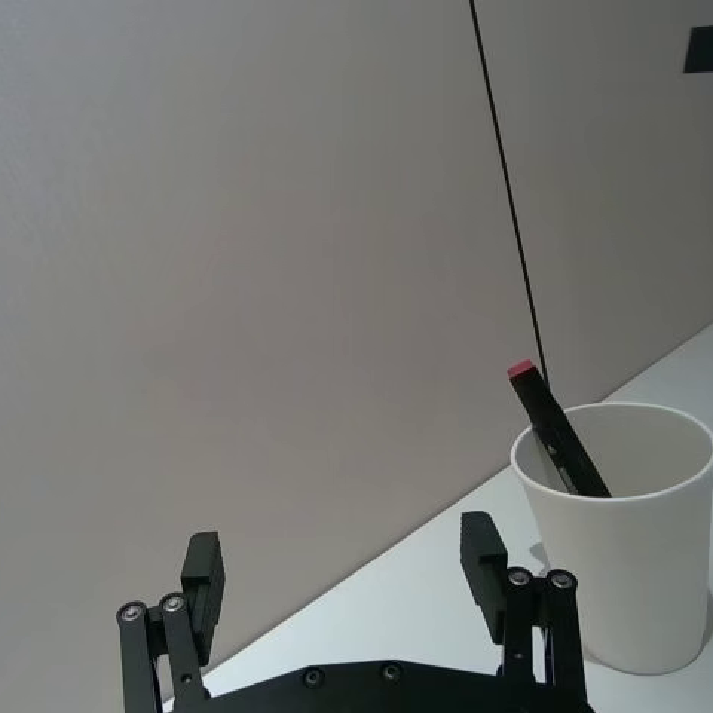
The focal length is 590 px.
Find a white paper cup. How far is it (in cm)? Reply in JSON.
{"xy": [635, 545], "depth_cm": 25.0}
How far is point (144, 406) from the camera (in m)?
0.325
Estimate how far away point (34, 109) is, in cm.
28.1
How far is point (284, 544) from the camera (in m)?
0.382
